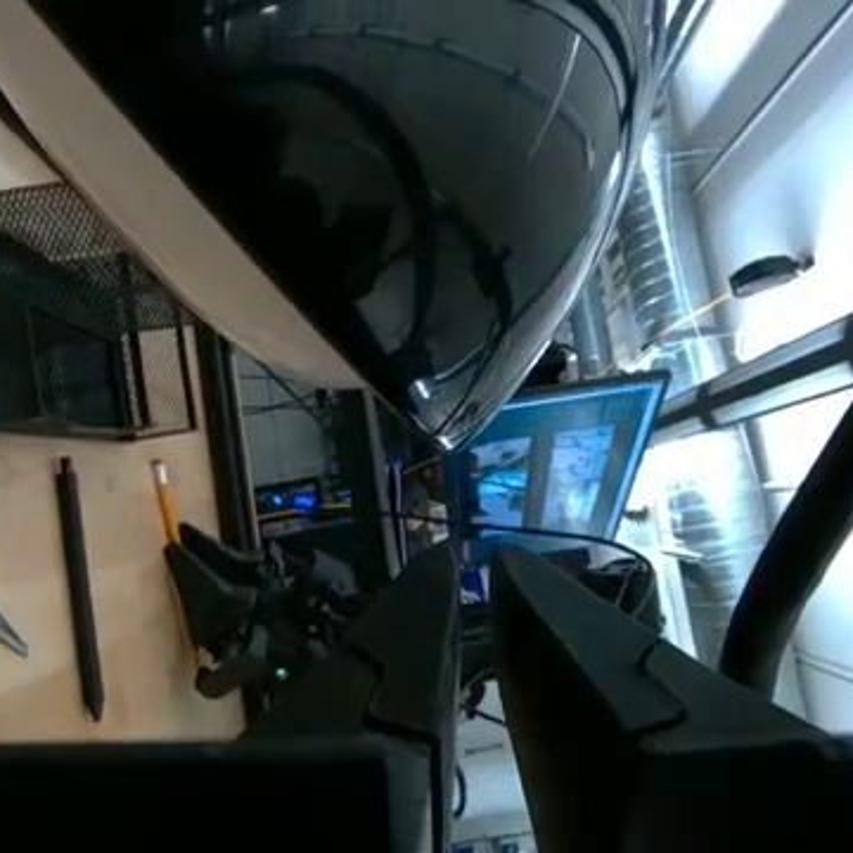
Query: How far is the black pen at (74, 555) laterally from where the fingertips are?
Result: Best guess: 0.185m to the left.
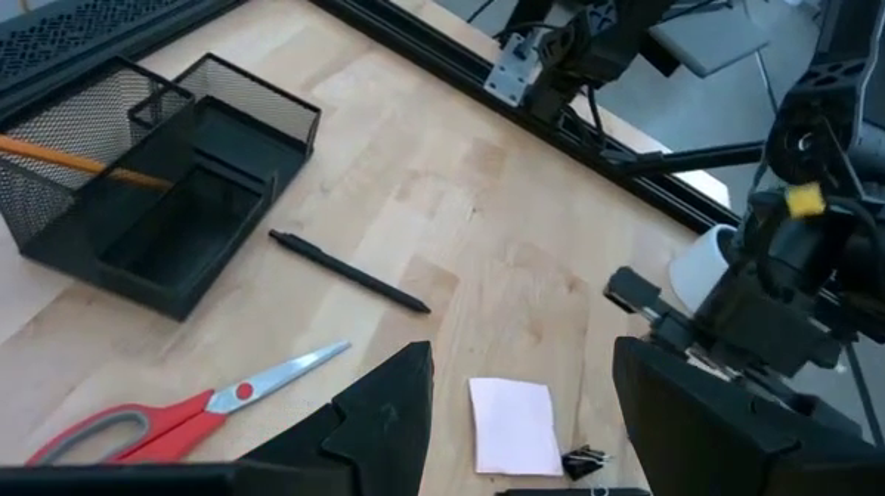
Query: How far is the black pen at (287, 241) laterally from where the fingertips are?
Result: Best guess: 0.162m to the left.
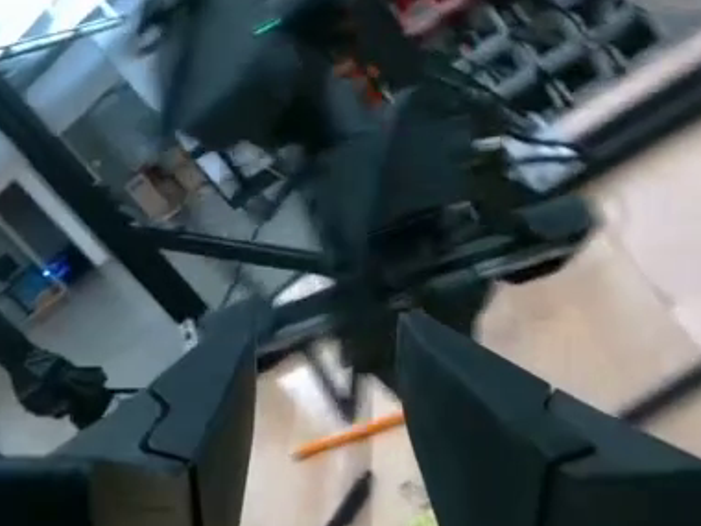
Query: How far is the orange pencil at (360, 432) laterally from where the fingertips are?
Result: Best guess: 0.068m to the right.
